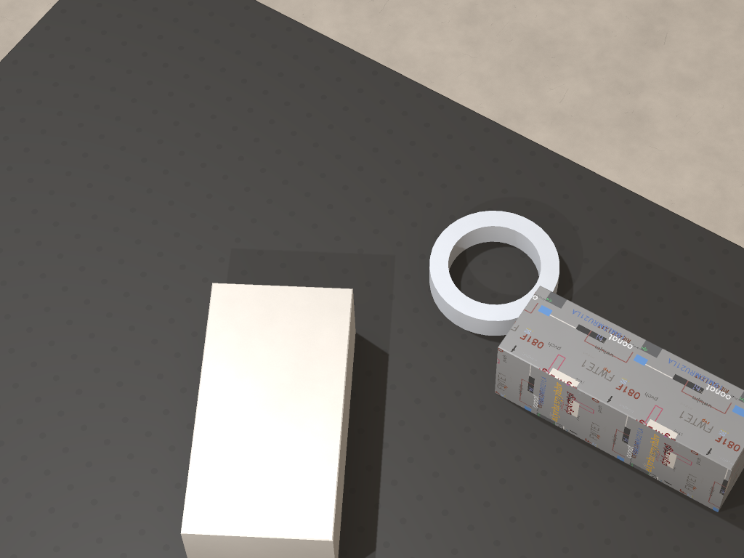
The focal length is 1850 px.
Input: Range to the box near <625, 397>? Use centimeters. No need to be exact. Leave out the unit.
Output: 139
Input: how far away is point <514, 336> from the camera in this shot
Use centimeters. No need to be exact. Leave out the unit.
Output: 142
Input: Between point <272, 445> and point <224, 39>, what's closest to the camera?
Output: point <272, 445>
